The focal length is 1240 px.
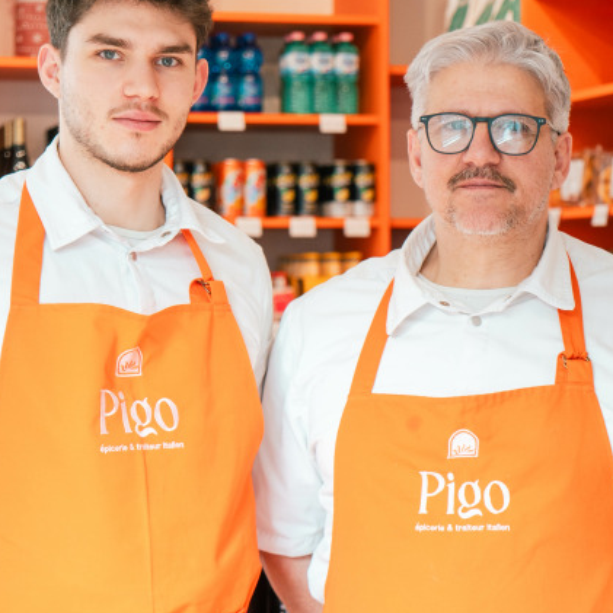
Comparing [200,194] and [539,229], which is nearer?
[539,229]

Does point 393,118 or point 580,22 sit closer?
point 580,22

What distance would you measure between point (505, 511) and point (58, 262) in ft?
2.58

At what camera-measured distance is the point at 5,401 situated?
1847mm

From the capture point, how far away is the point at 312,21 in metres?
4.38

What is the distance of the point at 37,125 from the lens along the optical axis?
4.54 meters

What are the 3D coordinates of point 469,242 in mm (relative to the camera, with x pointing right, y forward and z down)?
(260, 1982, -102)

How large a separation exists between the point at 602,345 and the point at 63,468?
847 mm

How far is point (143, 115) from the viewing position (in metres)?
1.95

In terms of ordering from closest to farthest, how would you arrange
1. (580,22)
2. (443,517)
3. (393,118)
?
(443,517) → (580,22) → (393,118)

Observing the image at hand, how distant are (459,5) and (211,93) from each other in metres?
1.02

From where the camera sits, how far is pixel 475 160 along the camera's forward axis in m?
1.95

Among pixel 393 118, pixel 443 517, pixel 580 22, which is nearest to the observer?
pixel 443 517

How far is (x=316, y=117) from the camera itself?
14.5 feet

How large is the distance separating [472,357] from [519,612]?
1.29ft

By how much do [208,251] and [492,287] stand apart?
1.60ft

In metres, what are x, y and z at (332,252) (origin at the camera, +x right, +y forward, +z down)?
(0.10, 4.66, -0.20)

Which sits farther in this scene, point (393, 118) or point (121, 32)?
point (393, 118)

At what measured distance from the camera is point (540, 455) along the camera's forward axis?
1856 mm

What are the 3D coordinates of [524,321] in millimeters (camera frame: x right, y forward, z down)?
(346, 1972, 23)

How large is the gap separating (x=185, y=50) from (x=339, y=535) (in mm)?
813

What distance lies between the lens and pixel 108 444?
185 centimetres

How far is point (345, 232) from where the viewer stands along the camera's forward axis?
14.6 ft
